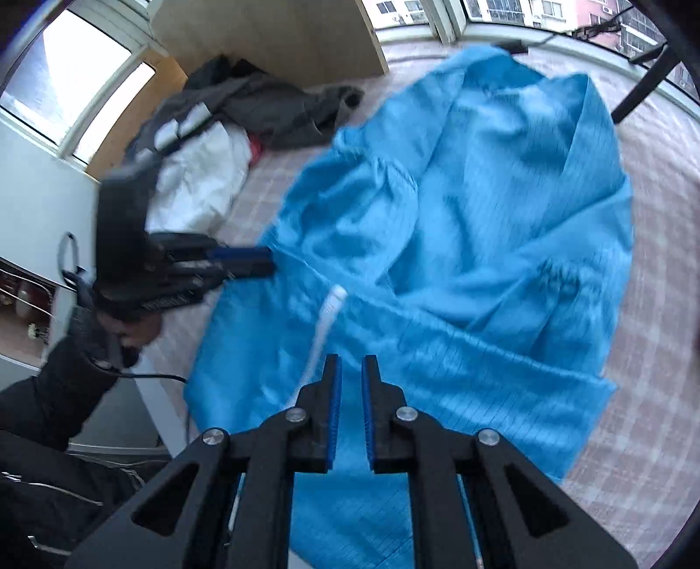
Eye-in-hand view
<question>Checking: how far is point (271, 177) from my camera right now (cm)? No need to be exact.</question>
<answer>Around 32cm.</answer>
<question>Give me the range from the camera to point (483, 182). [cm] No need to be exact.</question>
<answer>Around 17cm.</answer>
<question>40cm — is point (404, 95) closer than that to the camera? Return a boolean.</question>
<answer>True</answer>
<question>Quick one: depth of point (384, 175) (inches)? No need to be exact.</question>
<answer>Around 8in.</answer>
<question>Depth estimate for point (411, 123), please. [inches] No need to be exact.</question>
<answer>Around 8in.</answer>
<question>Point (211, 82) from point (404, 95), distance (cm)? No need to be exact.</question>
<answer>Around 41cm.</answer>
